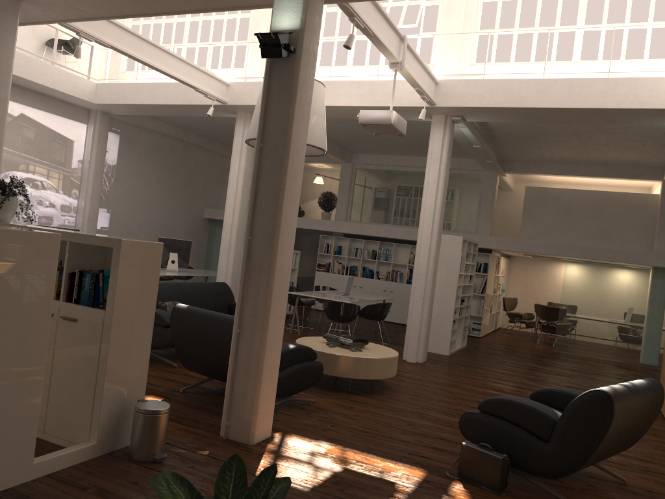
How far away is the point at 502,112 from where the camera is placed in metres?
10.8

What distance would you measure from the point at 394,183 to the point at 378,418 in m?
12.4

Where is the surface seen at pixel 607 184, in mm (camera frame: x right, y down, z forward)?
(9211, -2164, 19288)

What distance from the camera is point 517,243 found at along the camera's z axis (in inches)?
635

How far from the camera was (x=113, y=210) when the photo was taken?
16.8 metres

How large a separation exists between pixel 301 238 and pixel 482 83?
48.0 feet

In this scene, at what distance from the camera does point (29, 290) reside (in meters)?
4.24

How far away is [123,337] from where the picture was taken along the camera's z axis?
5.16 m

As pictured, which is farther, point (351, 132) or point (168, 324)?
point (351, 132)

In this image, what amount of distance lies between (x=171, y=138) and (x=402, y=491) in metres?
15.8

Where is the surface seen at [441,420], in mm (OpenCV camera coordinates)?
(1432, 2239, 7537)

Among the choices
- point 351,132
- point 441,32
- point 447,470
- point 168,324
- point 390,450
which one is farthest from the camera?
point 351,132

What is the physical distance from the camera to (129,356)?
17.3ft

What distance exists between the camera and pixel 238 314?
232 inches

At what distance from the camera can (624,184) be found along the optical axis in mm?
18902

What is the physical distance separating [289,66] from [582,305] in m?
12.8

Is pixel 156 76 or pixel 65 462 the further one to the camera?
pixel 156 76

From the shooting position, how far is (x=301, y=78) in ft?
19.1

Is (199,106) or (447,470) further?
(199,106)

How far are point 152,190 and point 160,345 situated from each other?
1053 centimetres

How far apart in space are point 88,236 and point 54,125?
36.3 ft

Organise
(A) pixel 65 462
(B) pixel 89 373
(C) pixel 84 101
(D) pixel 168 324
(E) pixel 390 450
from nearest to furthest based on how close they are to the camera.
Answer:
(A) pixel 65 462 < (B) pixel 89 373 < (E) pixel 390 450 < (D) pixel 168 324 < (C) pixel 84 101

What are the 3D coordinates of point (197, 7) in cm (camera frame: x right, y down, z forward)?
(-178, -319, 759)
